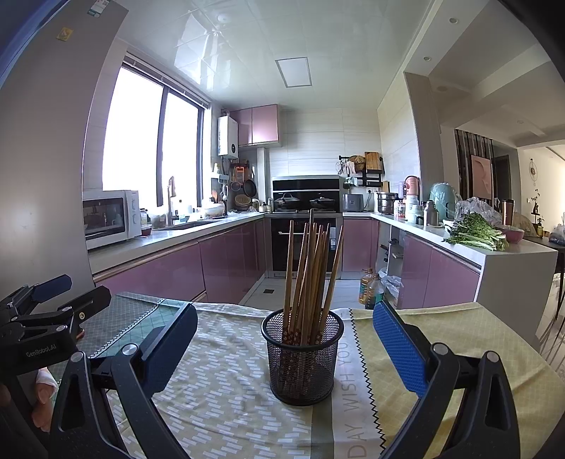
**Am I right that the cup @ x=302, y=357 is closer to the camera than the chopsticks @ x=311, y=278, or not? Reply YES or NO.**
YES

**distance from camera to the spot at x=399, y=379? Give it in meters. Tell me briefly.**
Looks like 0.217 m.

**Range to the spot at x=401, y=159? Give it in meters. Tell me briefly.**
Estimated at 1.913 m.

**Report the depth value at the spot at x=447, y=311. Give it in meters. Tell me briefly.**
Its depth is about 0.346 m.

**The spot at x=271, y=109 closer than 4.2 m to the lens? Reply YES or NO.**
YES

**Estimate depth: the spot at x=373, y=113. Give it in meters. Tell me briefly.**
About 2.491 m.

